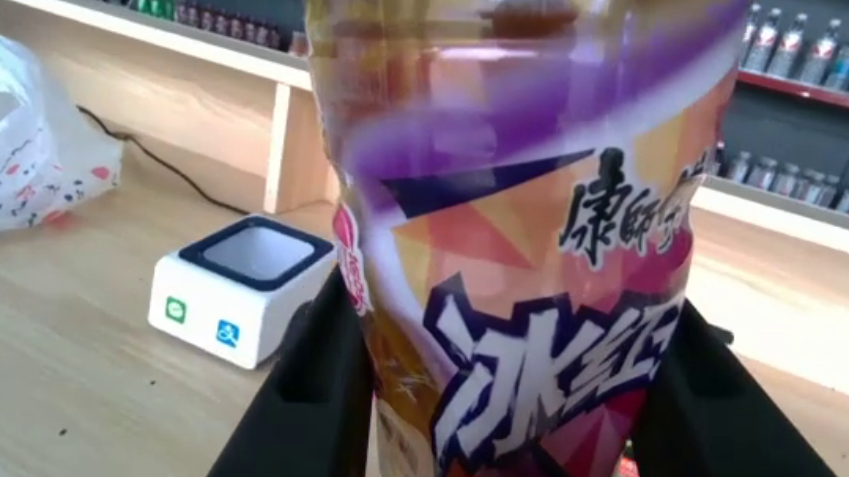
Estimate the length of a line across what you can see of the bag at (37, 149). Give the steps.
True size ≈ 14.5 cm
Opposite edges: (37, 60), (37, 224)
Size in pixels = 224 - 60 = 164 px
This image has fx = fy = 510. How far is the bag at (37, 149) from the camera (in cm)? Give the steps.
Depth = focal length · true size / size in pixels = 510 · 14.5 / 164 = 45.1 cm
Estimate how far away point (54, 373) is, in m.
0.299
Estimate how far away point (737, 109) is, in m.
1.770
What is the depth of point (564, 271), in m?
0.065
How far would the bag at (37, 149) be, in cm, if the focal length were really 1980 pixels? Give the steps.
Depth = focal length · true size / size in pixels = 1980 · 14.5 / 164 = 175.1 cm
